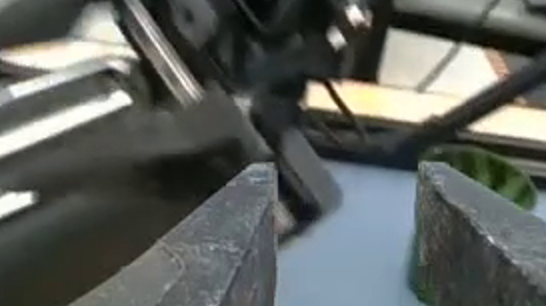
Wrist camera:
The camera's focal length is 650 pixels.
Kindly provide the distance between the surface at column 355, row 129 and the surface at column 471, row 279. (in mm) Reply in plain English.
Approximately 607 mm.
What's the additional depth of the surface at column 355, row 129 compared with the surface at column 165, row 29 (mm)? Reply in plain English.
My estimate is 436 mm.
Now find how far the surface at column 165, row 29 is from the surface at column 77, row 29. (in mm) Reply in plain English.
Estimated: 33 mm.
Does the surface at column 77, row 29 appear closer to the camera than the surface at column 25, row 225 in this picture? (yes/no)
Yes
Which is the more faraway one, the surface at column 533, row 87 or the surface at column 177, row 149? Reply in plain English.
My answer is the surface at column 533, row 87.
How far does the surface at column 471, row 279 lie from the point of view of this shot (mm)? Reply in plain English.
Its depth is about 86 mm.
